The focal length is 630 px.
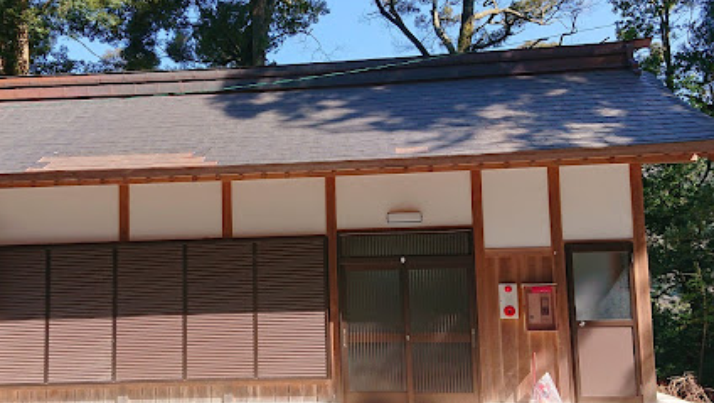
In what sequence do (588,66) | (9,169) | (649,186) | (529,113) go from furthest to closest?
(649,186) > (588,66) > (529,113) > (9,169)

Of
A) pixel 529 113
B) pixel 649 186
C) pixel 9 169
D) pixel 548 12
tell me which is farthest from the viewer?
pixel 548 12

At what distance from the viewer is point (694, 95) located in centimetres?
1371

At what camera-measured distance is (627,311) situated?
7.05 m

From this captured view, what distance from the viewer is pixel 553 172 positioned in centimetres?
719

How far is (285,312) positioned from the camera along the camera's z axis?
7.02m

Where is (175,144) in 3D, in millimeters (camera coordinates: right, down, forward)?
(-2141, -676, 7301)

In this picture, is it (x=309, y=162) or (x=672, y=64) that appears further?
(x=672, y=64)

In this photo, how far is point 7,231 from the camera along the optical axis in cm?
705

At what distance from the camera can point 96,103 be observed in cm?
912

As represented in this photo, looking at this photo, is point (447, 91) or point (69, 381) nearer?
point (69, 381)

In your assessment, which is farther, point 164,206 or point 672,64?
point 672,64

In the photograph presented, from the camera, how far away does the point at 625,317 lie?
7038mm

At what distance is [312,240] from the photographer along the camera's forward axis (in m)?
7.11

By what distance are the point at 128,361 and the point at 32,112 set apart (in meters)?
4.20

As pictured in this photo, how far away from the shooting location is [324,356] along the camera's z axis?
273 inches

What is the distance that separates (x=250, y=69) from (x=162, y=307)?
4.05 m

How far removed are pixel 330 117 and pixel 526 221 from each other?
2728mm

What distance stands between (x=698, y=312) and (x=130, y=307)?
9539 mm

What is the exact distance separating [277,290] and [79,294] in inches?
89.9

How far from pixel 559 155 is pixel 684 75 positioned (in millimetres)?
9421

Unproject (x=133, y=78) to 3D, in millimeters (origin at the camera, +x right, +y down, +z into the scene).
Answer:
(-3400, -1871, 9403)

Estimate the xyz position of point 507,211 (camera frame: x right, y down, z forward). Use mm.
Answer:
(1649, 120, 7171)
